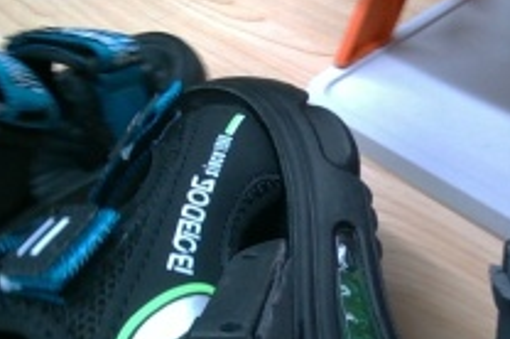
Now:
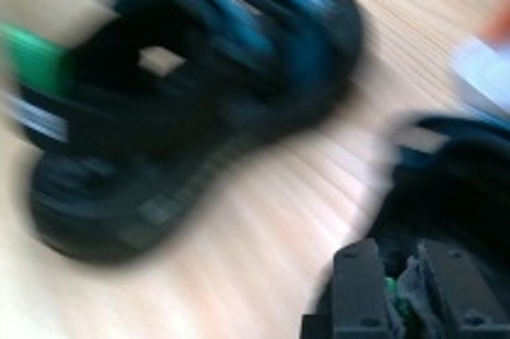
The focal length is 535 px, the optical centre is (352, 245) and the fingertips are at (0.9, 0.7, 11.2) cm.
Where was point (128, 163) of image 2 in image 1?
out of view
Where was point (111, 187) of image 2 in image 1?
out of view
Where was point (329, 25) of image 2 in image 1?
[136, 65]
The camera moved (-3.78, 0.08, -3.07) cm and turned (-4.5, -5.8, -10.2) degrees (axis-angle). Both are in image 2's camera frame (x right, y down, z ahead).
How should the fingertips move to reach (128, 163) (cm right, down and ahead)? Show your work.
In image 1: out of view, so can't triangulate
Depth ≈ 22.0 cm
Right of the camera = (x - centre x) · depth / focal length = (128 - 352) · 22.0 / 535 = -9.2 cm
Down from the camera = (y - centre y) · depth / focal length = (163 - 245) · 22.0 / 535 = -3.4 cm
Offset = (right, down, depth) - fingertips = (-9.2, -3.4, 22.0) - (0.9, 0.7, 11.2) = (-10.1, -4.1, 10.8) cm
Between the fingers? no
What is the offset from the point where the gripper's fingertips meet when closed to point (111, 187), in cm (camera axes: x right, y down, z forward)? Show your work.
In image 1: out of view, so can't triangulate
Depth ≈ 21.6 cm
Right of the camera = (x - centre x) · depth / focal length = (111 - 352) · 21.6 / 535 = -9.7 cm
Down from the camera = (y - centre y) · depth / focal length = (187 - 245) · 21.6 / 535 = -2.3 cm
Offset = (right, down, depth) - fingertips = (-9.7, -2.3, 21.6) - (0.9, 0.7, 11.2) = (-10.6, -3.0, 10.4) cm
Between the fingers? no
